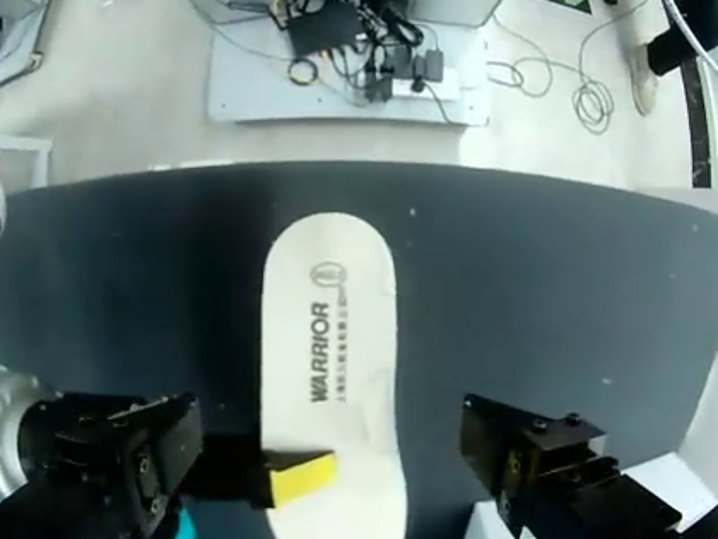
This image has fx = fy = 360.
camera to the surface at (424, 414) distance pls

roughly 34.4 centimetres

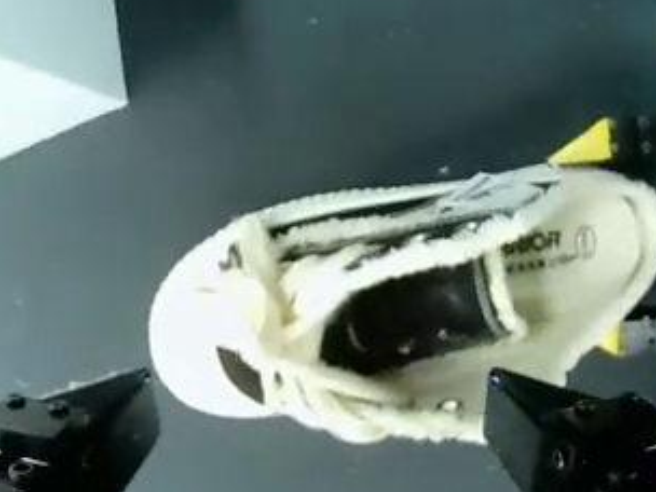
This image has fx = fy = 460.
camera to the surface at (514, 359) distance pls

roughly 17.4 centimetres

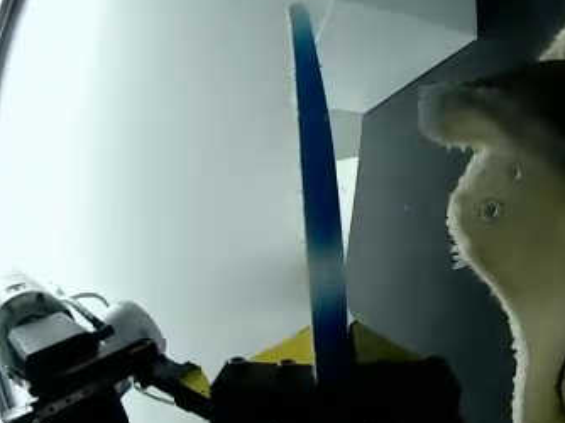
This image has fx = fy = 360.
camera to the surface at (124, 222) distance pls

roughly 150.1 centimetres

